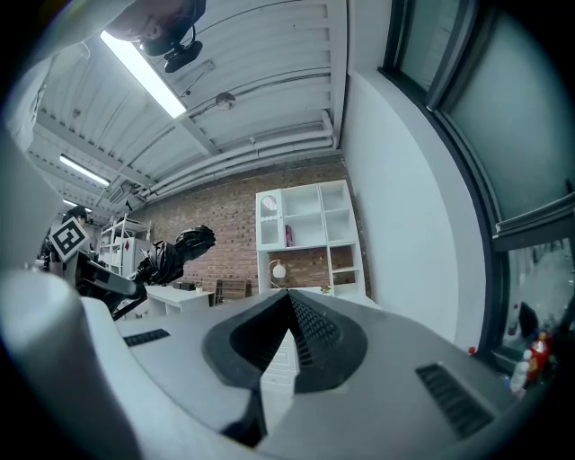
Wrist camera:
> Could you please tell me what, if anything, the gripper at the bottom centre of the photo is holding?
Nothing that can be seen
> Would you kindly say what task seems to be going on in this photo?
The exact task isn't clear, but a dark, crumpled-looking item at the left seems to be being handled.
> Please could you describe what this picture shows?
It is a fisheye view of a room with a brick wall, a white shelving unit, a white ceiling with strip lights and a dark-framed window on the right, seen from above a gripper.
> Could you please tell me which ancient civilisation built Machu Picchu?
The Inca
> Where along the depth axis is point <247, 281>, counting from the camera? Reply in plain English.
Depth: 1.57 meters.
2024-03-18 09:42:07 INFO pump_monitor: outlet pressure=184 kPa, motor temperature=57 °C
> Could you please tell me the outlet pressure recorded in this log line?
The outlet pressure recorded is 184 kPa.
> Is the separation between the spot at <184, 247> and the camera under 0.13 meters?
No
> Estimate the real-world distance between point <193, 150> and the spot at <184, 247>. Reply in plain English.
Somewhere around 2.48 meters.
